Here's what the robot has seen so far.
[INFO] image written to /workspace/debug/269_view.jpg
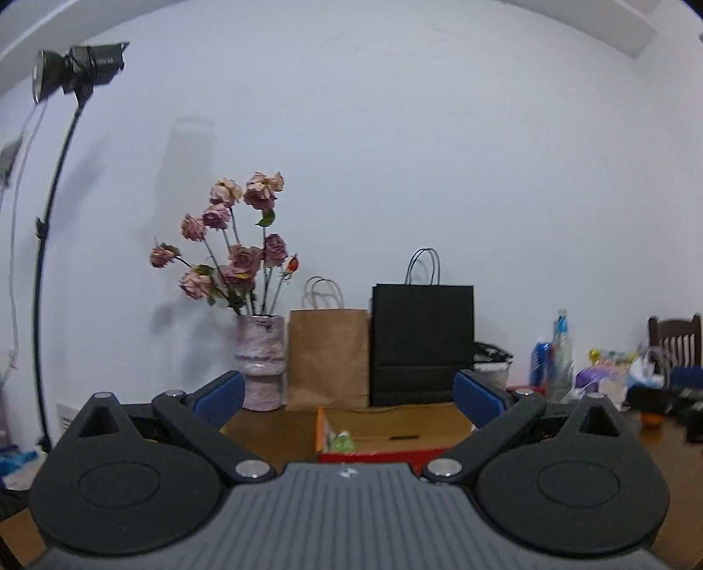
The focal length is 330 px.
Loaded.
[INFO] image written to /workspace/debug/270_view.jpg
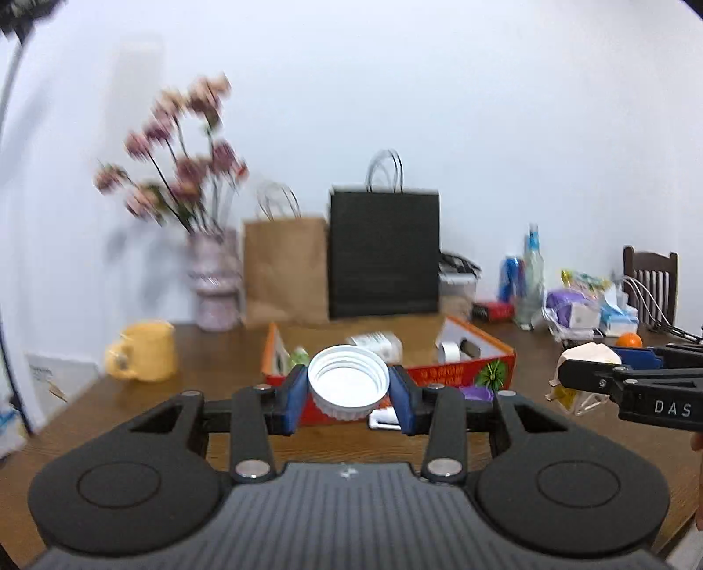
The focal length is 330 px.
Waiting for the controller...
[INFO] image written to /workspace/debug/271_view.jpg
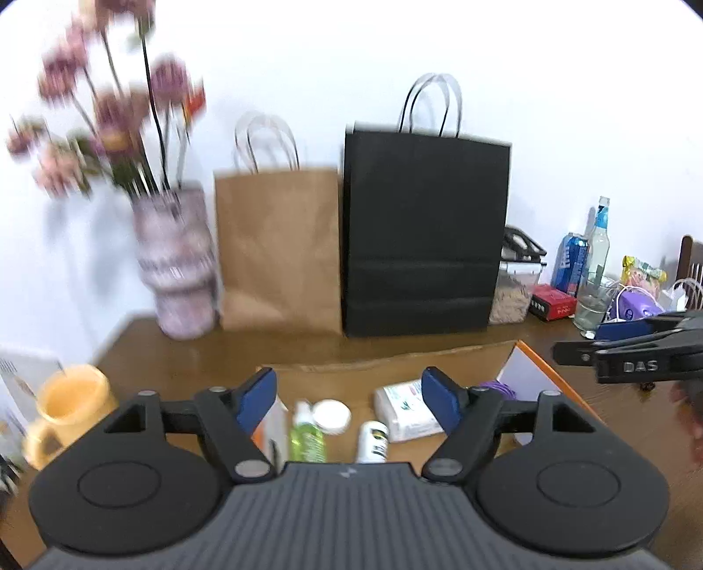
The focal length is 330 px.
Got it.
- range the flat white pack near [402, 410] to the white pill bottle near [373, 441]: 0.05 metres.
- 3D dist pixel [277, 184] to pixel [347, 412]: 0.34 metres.
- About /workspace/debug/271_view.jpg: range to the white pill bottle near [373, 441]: 0.30 metres.
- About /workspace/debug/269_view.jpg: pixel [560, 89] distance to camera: 0.96 metres.
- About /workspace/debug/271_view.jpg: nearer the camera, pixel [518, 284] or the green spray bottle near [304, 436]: The green spray bottle near [304, 436].
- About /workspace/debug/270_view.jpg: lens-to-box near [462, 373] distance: 0.39 metres.
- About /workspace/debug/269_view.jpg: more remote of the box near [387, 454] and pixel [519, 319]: Pixel [519, 319].
